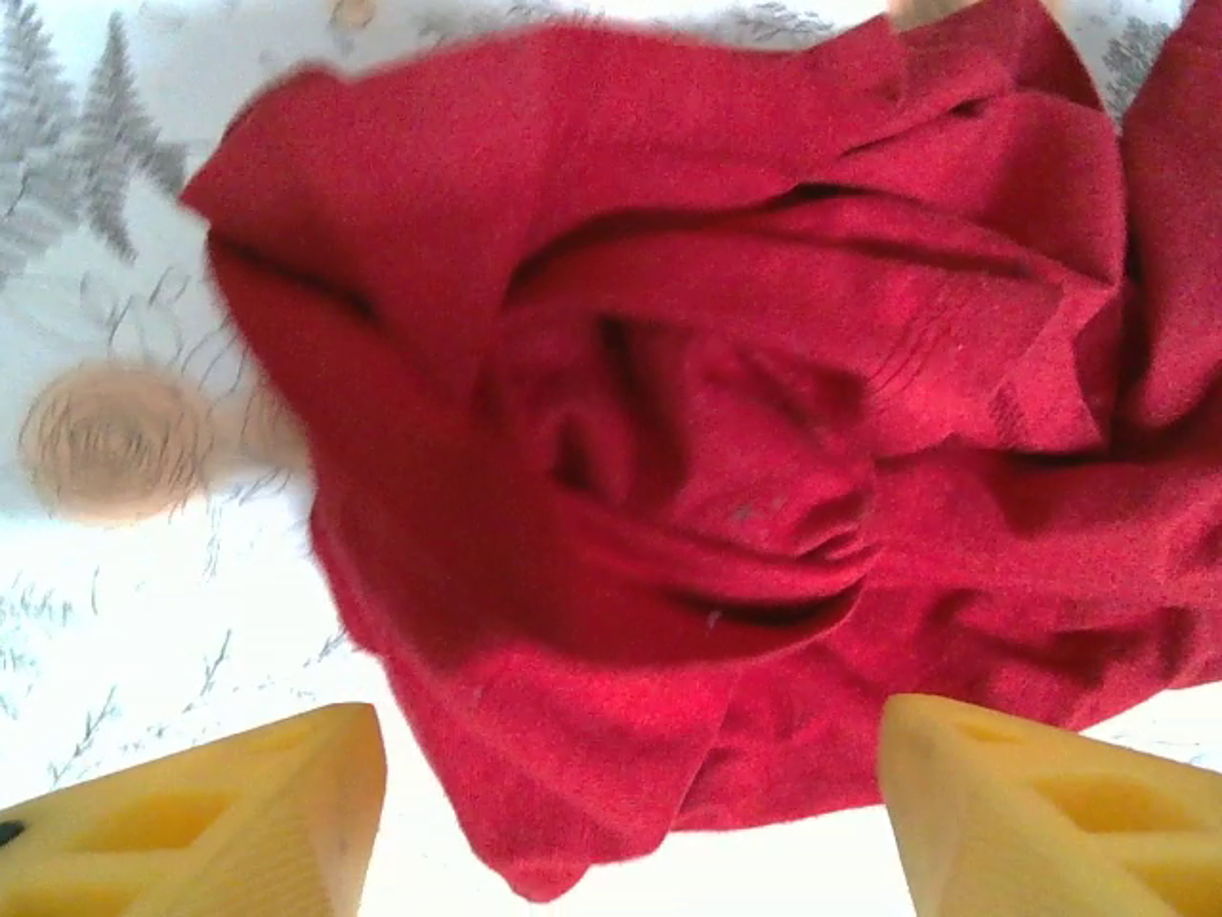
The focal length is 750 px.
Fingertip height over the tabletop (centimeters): 11.2
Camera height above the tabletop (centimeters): 20.3
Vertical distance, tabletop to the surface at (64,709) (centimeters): 0.0
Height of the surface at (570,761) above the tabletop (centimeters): 5.6
